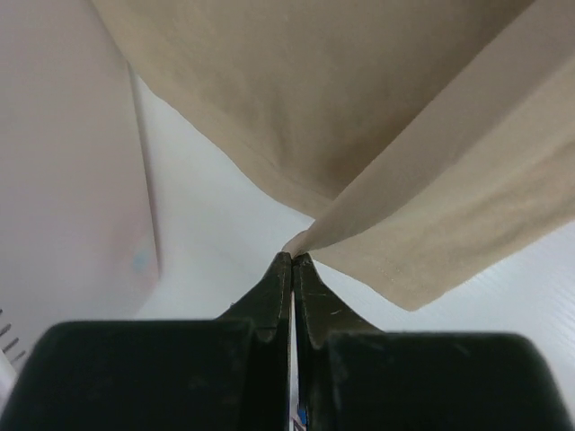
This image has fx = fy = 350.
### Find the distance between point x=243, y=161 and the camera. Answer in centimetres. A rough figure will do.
around 22 cm

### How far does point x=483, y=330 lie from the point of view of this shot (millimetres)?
around 33 mm

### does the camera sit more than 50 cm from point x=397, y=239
no

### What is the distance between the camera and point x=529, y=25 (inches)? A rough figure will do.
around 5 in

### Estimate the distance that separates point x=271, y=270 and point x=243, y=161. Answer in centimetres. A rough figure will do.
around 12 cm

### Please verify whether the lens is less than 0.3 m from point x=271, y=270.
yes

